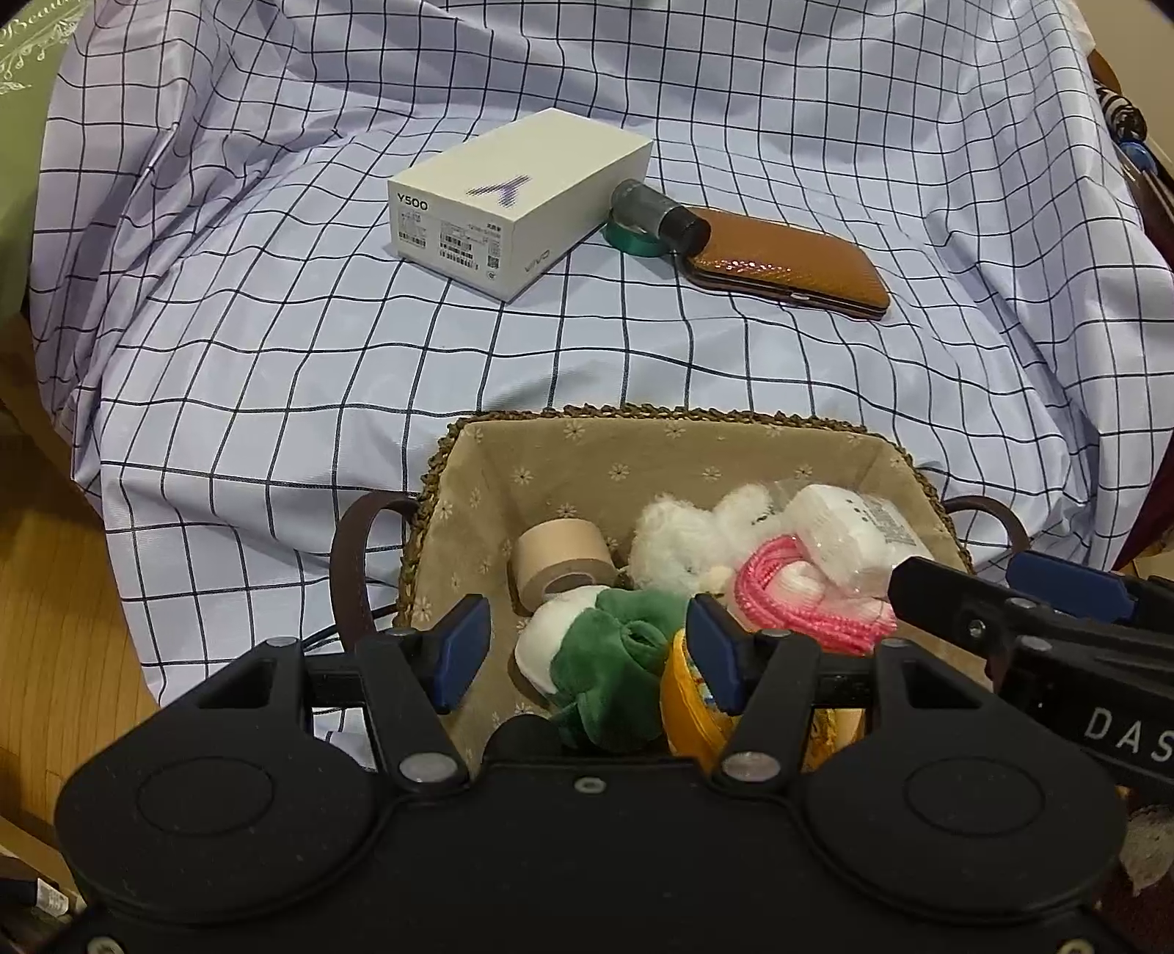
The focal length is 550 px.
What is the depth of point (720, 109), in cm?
45.0
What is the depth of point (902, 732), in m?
0.060
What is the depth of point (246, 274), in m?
0.279
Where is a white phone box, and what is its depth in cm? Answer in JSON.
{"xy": [514, 199], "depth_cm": 26.4}
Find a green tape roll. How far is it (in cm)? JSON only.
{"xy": [624, 239], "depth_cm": 33.6}
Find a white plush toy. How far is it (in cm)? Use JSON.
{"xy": [683, 540], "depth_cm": 24.6}
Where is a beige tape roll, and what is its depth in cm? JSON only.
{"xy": [558, 562], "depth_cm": 24.6}
